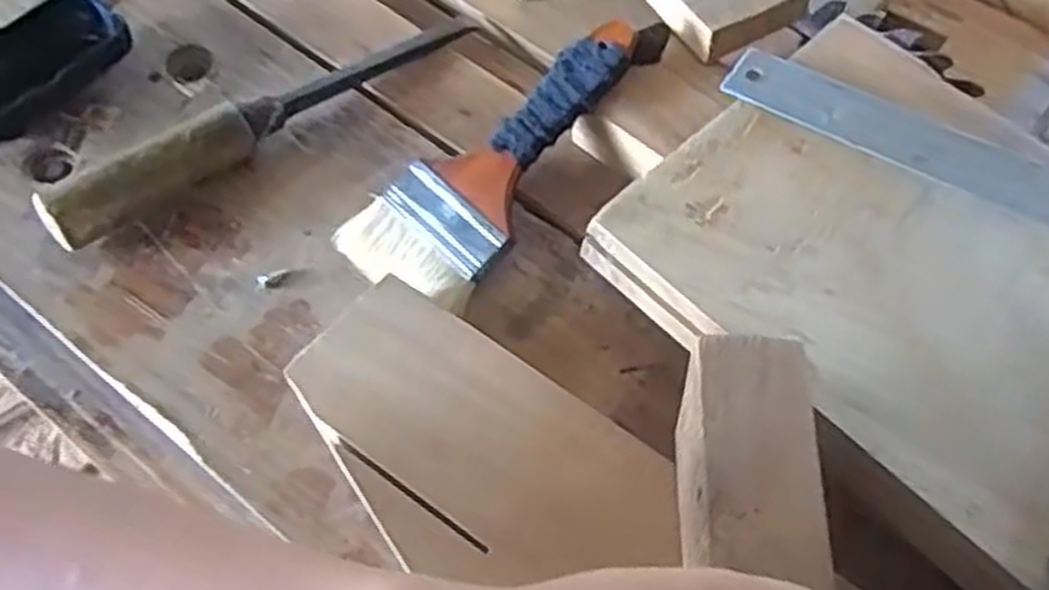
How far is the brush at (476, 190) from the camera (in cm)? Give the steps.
Opposite edges: (368, 281), (637, 36)
True size parallel to the image plane: about 18.4 cm
Size in the image = sqrt((637 - 368)^2 + (281 - 36)^2) = 364 px
Focal length: about 910 px
Depth = focal length * true size / size in the image = 910 * 18.4 / 364 = 46.0 cm
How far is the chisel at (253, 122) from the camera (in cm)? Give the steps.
Opposite edges: (43, 226), (469, 22)
True size parallel to the image plane: about 25.1 cm
Size in the image = sqrt((469 - 43)^2 + (226 - 22)^2) = 472 px
Depth = focal length * true size / size in the image = 910 * 25.1 / 472 = 48.4 cm
